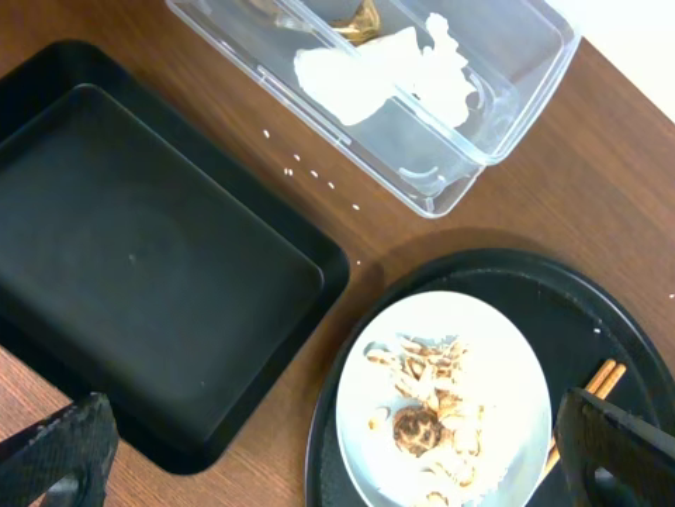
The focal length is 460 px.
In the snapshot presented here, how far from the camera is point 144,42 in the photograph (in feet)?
1.249

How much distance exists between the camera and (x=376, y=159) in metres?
0.409

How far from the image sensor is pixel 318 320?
34.4cm

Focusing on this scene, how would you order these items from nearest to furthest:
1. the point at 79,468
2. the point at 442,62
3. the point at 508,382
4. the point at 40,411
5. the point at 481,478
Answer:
the point at 79,468 < the point at 40,411 < the point at 481,478 < the point at 508,382 < the point at 442,62

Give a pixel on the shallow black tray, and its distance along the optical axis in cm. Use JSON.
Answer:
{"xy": [100, 268], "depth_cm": 32.6}

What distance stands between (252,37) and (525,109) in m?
0.238

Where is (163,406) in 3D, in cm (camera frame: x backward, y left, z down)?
(-31.6, 12.1, 10.6)

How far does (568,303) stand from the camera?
17.04 inches

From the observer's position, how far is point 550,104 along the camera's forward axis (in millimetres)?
497

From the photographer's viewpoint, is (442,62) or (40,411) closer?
(40,411)

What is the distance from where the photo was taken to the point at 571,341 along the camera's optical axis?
1.393 ft

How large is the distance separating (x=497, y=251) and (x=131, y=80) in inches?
12.92

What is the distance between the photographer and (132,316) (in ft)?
1.065

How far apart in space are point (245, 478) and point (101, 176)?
0.801 feet

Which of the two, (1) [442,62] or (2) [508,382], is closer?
(2) [508,382]

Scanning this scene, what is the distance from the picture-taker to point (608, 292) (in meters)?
0.428

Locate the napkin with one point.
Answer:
(381,71)

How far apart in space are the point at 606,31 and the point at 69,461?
63.9cm

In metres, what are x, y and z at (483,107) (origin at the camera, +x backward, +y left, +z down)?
(-0.453, -0.145, -0.145)
